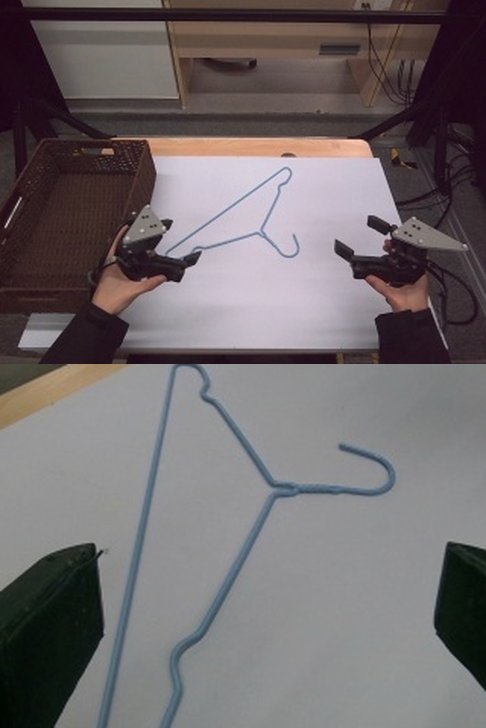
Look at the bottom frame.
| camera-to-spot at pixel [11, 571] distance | 27.2 centimetres. |
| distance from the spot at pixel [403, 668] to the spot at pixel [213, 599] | 11.9 centimetres. |
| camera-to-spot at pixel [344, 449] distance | 34.9 centimetres. |
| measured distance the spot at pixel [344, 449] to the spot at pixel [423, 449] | 6.8 centimetres. |
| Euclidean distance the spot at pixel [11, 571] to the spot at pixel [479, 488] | 35.5 centimetres. |
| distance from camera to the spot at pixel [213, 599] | 26.0 centimetres. |
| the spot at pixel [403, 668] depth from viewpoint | 23.3 centimetres. |
